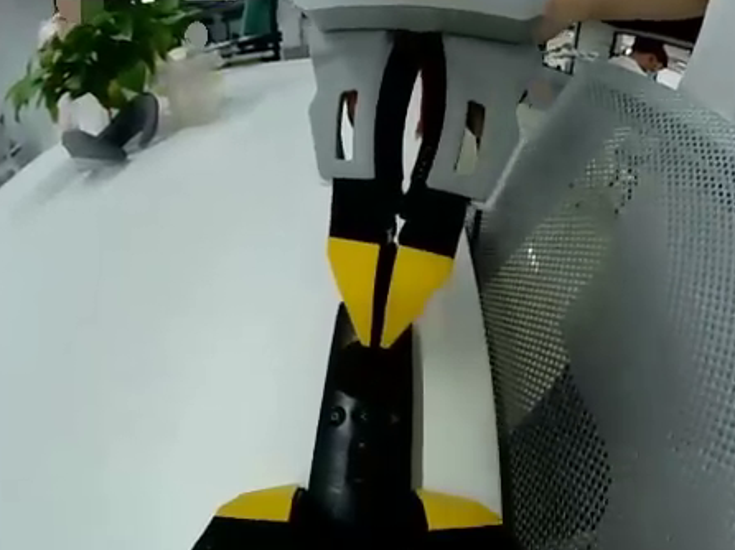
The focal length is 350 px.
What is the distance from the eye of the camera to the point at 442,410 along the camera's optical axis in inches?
5.97

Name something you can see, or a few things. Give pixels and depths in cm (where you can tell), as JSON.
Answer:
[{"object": "white table", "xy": [112, 387], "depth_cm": 15.2}, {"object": "black remote control", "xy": [361, 453], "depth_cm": 12.6}, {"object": "potted plant", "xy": [107, 58]}]

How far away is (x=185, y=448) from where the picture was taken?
0.13 metres

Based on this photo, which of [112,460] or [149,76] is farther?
[149,76]

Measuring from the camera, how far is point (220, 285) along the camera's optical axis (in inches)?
8.40

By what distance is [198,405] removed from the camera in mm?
150

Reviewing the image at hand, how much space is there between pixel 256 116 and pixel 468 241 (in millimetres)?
438

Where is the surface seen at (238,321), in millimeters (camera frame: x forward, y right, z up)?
(191, -75, -26)

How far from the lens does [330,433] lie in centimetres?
13.3

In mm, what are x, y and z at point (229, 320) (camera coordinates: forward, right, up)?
(192, -80, -25)

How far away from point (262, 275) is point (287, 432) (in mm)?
109

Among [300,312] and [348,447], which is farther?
[300,312]

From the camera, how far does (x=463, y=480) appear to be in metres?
0.13

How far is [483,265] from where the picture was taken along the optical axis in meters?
0.24

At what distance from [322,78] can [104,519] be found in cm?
21.8

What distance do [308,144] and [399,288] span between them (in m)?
0.32

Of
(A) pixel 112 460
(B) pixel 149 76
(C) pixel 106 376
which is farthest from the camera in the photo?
(B) pixel 149 76

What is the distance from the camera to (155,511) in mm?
107
